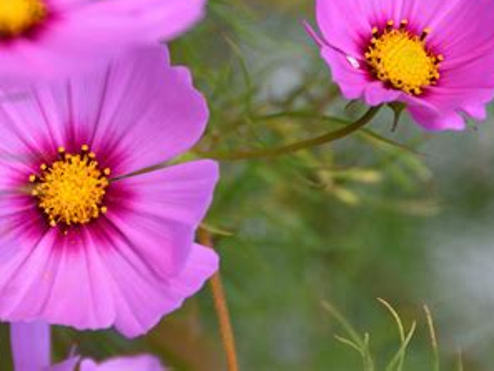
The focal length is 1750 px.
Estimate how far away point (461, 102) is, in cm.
39.4
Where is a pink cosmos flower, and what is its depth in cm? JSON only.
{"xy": [67, 200], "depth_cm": 41.1}
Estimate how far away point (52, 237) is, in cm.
41.0
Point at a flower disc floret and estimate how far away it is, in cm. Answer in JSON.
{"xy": [0, 4], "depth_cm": 32.7}
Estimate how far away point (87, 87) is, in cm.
41.0
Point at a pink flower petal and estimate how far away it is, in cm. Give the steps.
Pixel: (133, 17)
Opposite edges: (57, 35), (205, 2)
Apparent span = √((205 - 57)² + (35 - 2)²) = 152 px
True span ≈ 2.7 cm
Distance = focal length · true span / apparent span = 1750 · 2.7 / 152 = 31.1 cm
